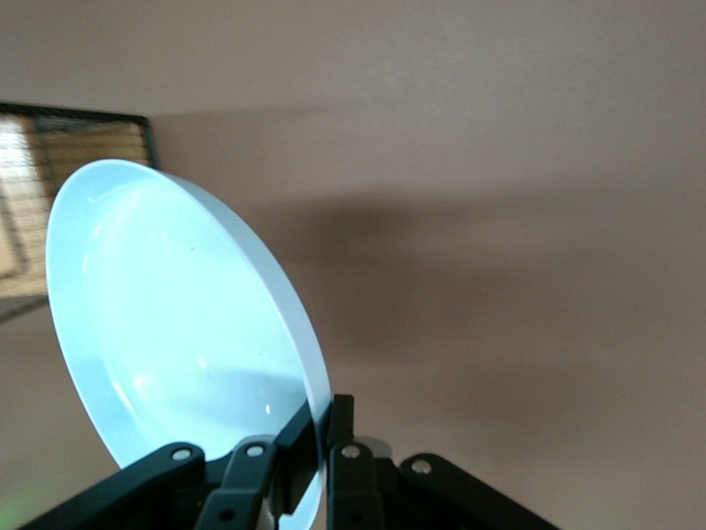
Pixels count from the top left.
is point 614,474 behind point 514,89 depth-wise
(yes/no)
yes
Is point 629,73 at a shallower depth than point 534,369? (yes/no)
yes
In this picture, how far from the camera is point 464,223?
About 0.449 meters from the camera.
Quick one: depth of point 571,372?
The camera is 0.472 meters from point 571,372.
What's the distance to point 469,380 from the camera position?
Estimated at 0.497 meters.
